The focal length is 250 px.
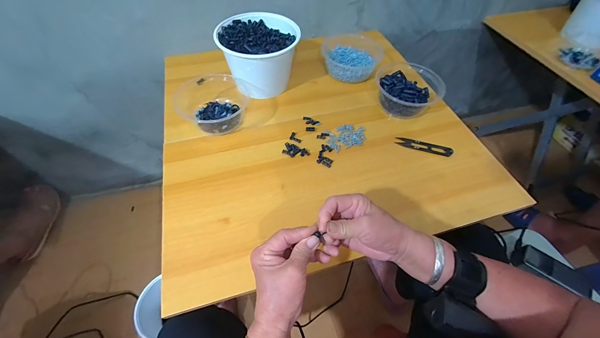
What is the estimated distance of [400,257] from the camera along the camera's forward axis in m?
0.294

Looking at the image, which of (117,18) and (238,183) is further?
(117,18)

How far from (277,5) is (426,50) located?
0.470 m

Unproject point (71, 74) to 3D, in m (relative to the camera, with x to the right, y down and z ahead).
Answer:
(-0.531, -0.220, 0.586)

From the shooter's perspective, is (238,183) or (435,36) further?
(435,36)

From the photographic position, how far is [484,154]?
1.500 ft

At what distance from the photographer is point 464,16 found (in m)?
0.673

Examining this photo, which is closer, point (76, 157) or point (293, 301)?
point (293, 301)

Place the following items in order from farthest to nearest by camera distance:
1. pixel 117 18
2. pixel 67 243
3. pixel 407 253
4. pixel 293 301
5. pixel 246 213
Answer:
pixel 67 243, pixel 117 18, pixel 246 213, pixel 407 253, pixel 293 301

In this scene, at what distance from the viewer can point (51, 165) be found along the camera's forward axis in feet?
2.558

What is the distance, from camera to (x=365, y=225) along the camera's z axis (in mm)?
278

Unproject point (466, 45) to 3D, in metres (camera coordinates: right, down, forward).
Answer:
(0.503, -0.373, 0.761)

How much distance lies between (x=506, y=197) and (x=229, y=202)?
456mm

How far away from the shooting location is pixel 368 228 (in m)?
0.277

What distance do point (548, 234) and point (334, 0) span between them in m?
0.961

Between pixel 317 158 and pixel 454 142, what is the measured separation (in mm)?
256

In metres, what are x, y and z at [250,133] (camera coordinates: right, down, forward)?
(-0.095, -0.069, 0.484)

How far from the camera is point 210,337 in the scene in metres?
0.378

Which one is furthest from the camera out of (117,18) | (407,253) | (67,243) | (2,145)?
(67,243)

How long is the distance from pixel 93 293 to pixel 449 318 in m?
0.927

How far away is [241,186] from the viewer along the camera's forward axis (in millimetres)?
417

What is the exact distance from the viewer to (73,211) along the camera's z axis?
858 mm

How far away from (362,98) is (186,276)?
461mm
